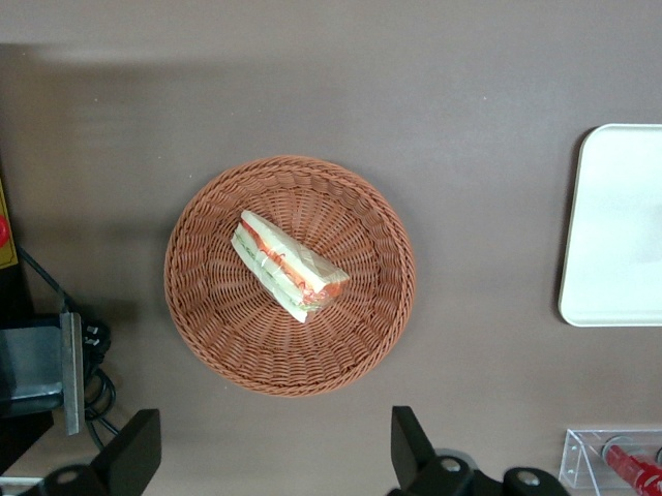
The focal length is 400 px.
<question>the spot where the basket at (208, 320) is: what camera-relative move (left/right, up/down, forward/back) gets the sandwich at (286, 264) there? Use cm.</question>
<answer>10.9 cm left; 7.4 cm down; 8.9 cm forward</answer>
<question>Is the basket at (208, 320) too wide to grasp if the fingers open to 10 cm? True or false?</question>
<answer>true</answer>
